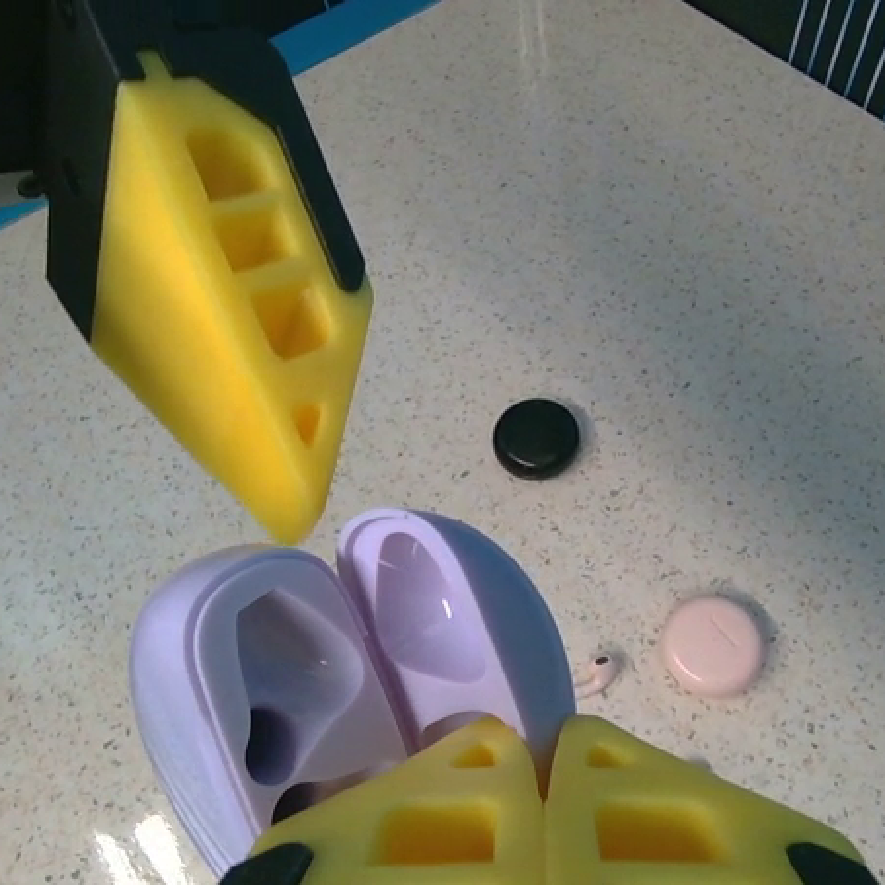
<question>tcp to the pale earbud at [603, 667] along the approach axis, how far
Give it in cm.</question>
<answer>~22.0 cm</answer>
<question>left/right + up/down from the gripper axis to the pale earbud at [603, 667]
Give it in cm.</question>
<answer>3.0 cm right, 17.3 cm down</answer>
